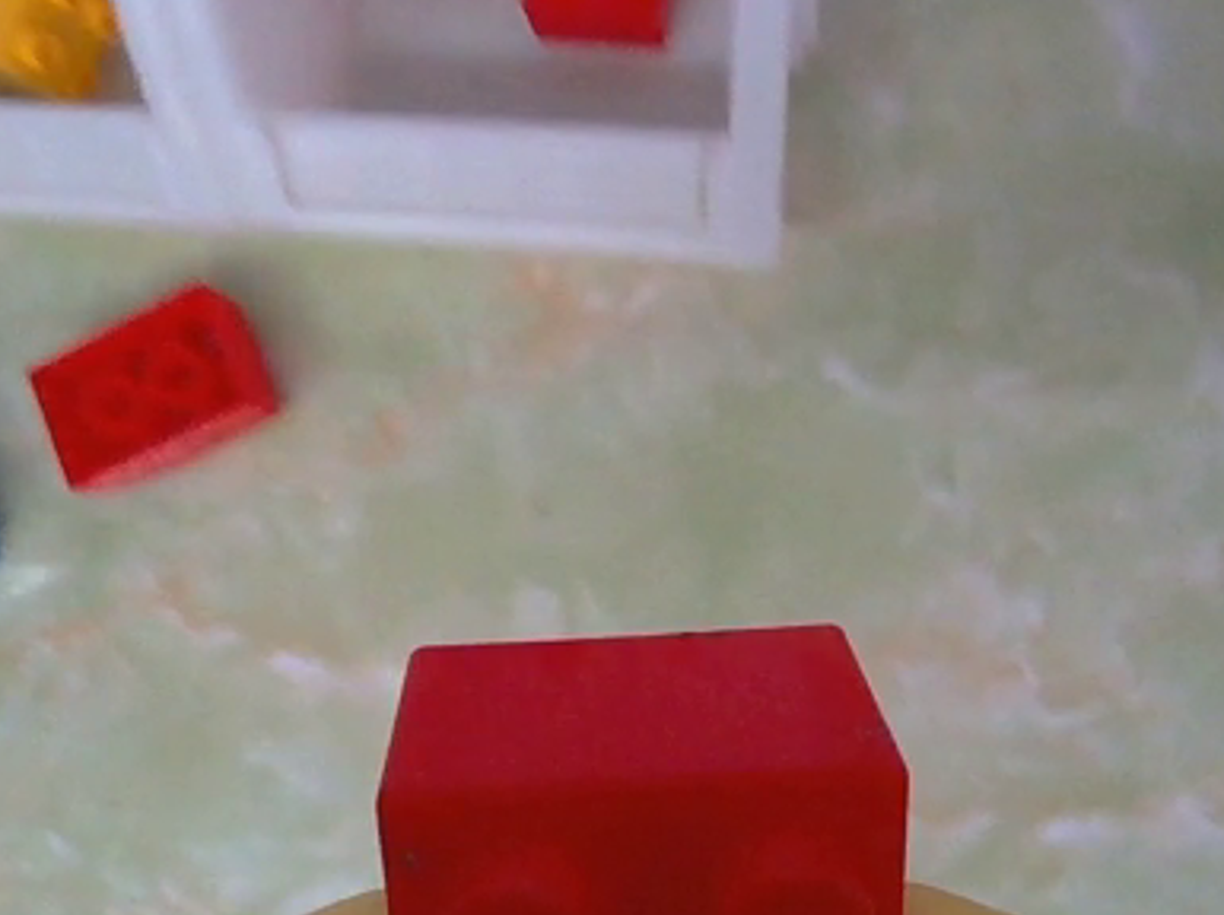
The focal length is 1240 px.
Input: If you extend the line from the squarish red brick @ 646,818 through the loose red brick @ 147,379 beyond the loose red brick @ 147,379, does it keep heading right or left horizontally?
Options: left | right
Output: left
Input: Placing a thin print of this photo face up on a lightbox and looking down, which side would the tray @ 176,150 appear on: right or left?
Options: left | right
Output: left
Input: Sorting detections by x descending, would the loose red brick @ 147,379 come after or before an object sitting exactly at the image centre?
Options: after | before
Output: after
Input: Rebuilding this photo as paper cutout layers, should the loose red brick @ 147,379 be placed in front of the squarish red brick @ 646,818?
Options: no | yes
Output: no
